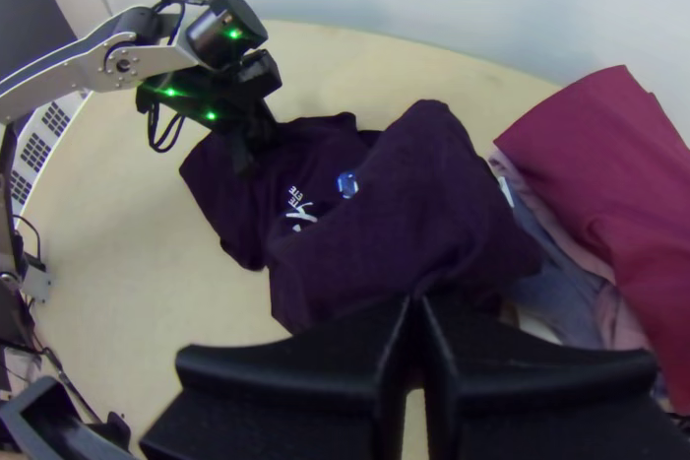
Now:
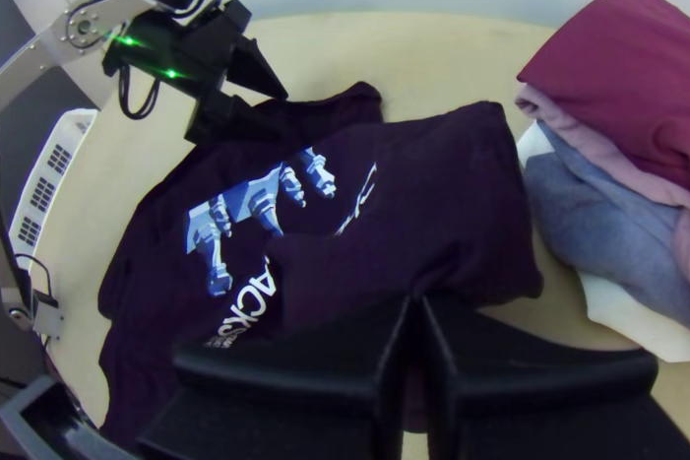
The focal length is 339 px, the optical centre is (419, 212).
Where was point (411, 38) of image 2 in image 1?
[410, 70]
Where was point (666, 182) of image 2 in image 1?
[596, 258]
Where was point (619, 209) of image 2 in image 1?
[557, 266]
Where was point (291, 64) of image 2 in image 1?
[296, 75]
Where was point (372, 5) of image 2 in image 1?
[379, 25]
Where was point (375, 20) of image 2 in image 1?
[379, 43]
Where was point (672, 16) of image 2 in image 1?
[643, 108]
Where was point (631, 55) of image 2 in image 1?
[591, 146]
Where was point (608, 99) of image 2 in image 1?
[561, 183]
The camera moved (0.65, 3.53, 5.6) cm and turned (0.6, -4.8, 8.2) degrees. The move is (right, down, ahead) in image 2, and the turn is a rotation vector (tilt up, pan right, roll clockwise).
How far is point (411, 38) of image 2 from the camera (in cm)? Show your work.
Match in image 1: (410, 70)
Lens distortion: too large to triangulate
Estimated depth: about 44.0 cm
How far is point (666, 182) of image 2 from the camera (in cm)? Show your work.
Match in image 1: (596, 258)
Lens distortion: too large to triangulate
Estimated depth: about 17.0 cm
